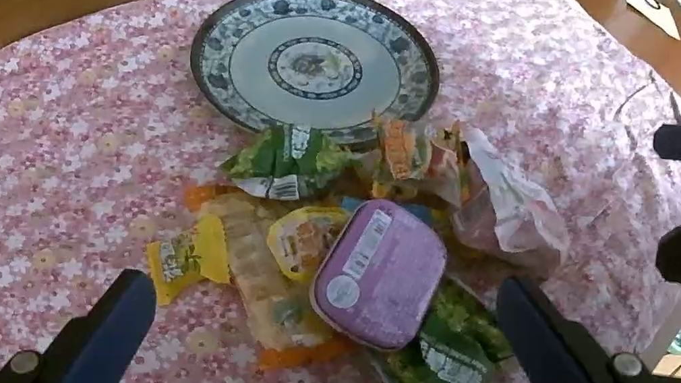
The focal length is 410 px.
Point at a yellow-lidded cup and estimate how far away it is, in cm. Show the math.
Position in the image: (305, 239)
Edges: (280, 271), (320, 205)
Size in pixels = sqrt((320 - 280)^2 + (271 - 205)^2) = 77 px
Actual size ≈ 3.5 cm
Depth = focal length * actual size / size in pixels = 410 * 3.5 / 77 = 18.6 cm
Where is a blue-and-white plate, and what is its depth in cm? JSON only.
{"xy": [315, 56], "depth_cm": 30.3}
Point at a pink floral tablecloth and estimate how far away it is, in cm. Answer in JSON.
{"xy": [5, 168], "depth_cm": 21.2}
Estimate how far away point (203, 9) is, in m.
0.310
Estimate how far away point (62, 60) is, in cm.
26.1
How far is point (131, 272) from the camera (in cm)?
9.9
